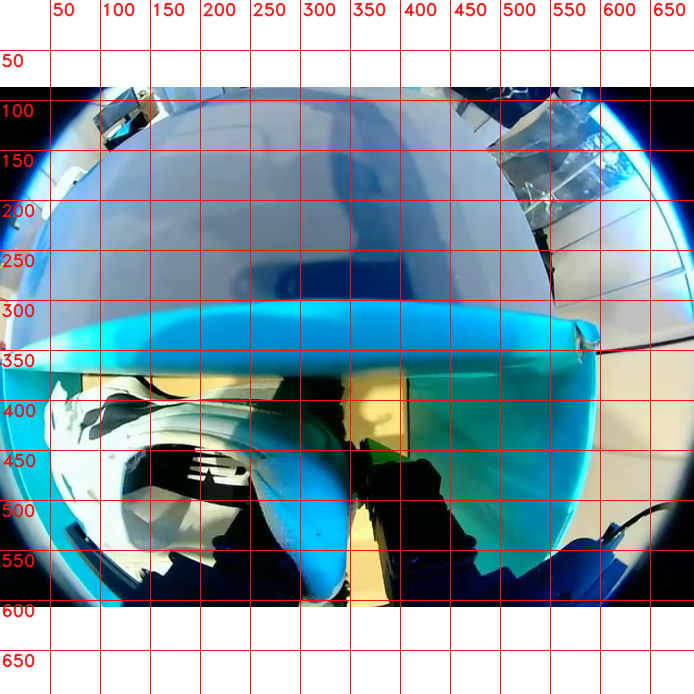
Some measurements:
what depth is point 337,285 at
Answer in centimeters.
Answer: 17.3
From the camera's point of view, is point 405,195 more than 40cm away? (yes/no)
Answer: no
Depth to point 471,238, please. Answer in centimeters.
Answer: 19.6
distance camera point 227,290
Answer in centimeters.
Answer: 16.4
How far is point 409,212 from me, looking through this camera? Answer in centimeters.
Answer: 19.0
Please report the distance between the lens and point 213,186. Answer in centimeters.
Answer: 17.2
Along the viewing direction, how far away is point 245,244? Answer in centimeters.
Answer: 16.9
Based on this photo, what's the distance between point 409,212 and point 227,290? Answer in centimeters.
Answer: 18.4
